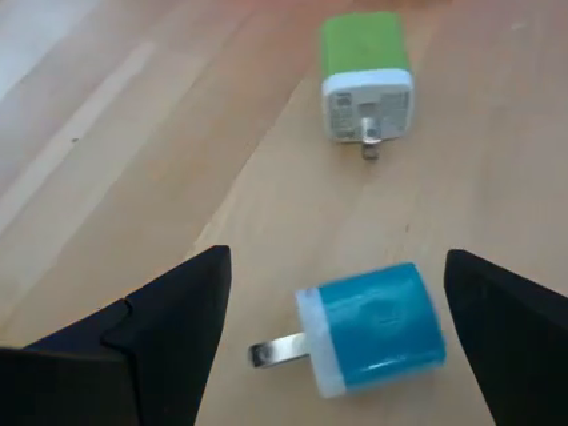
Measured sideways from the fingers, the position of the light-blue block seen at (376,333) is 0.4 in right.
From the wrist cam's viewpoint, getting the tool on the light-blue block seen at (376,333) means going down.
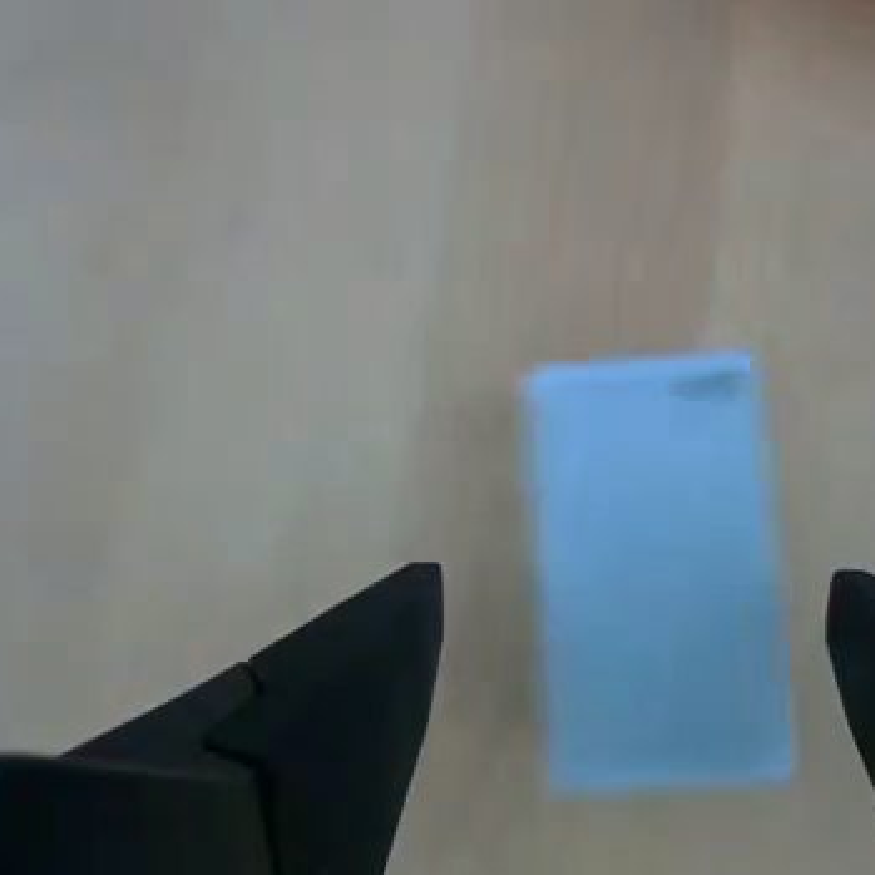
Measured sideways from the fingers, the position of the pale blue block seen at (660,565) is 0.2 in right.
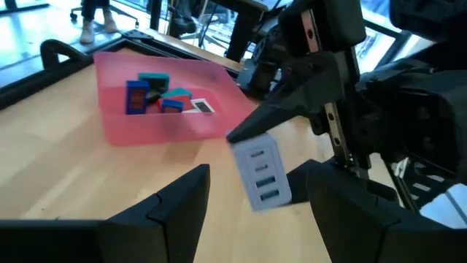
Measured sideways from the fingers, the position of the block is 0.2 in right.
